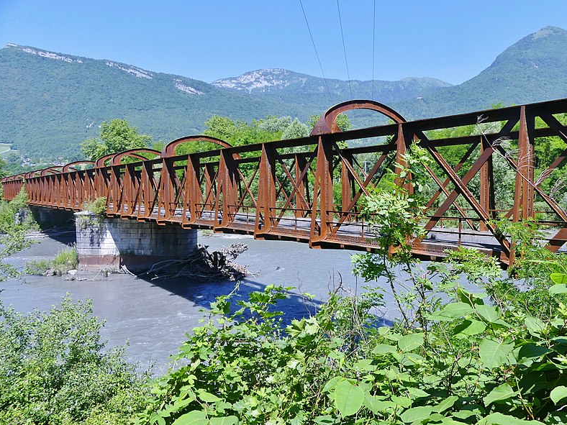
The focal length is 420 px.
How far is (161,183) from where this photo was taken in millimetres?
20692

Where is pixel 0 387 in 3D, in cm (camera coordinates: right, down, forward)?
(-529, 326, 790)

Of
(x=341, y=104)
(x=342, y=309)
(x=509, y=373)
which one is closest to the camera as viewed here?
(x=509, y=373)

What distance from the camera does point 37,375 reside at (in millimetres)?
8438

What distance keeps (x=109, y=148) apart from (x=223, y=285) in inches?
2220

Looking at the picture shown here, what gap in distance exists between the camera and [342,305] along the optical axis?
20.3 feet

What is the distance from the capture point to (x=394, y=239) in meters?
4.78

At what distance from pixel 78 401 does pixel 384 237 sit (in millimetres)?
6856

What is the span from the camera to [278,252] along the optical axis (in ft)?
113

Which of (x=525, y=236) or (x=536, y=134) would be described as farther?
(x=536, y=134)

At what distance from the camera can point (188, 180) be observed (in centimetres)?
1836

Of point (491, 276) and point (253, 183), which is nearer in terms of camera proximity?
point (491, 276)

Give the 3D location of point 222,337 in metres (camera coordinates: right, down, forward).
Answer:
(-0.50, 1.03, 3.48)

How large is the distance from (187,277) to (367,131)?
1898 cm

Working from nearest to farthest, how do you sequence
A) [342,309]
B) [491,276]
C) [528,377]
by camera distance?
[528,377] < [491,276] < [342,309]

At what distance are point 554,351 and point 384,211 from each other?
9.27ft

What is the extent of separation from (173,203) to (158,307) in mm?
4976

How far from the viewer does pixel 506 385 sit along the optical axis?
1828mm

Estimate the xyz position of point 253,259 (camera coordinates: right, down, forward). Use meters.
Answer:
(-2.21, 3.46, 31.29)

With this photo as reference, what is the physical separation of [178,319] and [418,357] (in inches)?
662

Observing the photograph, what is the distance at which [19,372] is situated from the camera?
841cm

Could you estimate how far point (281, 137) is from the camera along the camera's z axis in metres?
65.9

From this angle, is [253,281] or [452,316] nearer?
[452,316]
